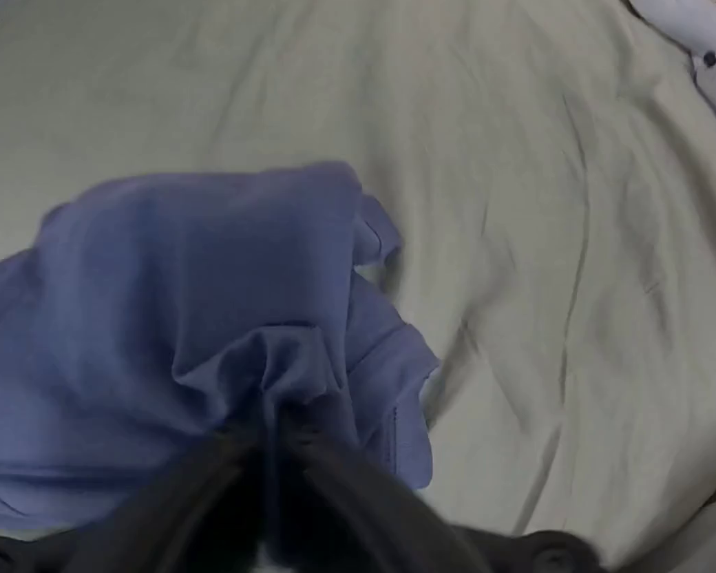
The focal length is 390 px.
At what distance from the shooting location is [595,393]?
143 mm

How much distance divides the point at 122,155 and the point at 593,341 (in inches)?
10.50

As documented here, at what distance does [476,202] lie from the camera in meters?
0.177

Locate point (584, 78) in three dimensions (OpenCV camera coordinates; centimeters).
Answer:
(15.7, -12.8, 21.1)

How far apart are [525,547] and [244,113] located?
8.94 inches

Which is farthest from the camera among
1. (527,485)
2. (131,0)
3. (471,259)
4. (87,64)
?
(131,0)

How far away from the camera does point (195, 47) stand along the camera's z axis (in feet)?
0.779

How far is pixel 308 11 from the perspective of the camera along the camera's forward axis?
0.809 feet

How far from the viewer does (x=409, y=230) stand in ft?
0.566

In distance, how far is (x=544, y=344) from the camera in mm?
152

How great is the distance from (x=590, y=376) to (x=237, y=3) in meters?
0.358

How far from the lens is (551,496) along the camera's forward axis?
130mm

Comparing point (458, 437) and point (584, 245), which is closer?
point (458, 437)

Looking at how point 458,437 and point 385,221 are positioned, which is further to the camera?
point 385,221

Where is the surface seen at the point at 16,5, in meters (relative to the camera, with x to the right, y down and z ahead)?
(-0.637, -0.548, 0.412)

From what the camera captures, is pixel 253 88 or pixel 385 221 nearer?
pixel 385 221

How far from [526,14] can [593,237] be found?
19.6cm

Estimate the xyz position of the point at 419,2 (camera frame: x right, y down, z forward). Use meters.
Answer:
(0.059, -0.211, 0.247)

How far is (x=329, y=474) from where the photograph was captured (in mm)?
76

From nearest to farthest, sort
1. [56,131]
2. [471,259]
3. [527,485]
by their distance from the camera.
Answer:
[527,485]
[471,259]
[56,131]

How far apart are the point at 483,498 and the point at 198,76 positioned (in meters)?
0.282

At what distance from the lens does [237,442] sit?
8.5 cm

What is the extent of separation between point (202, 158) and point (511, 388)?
18.6 centimetres
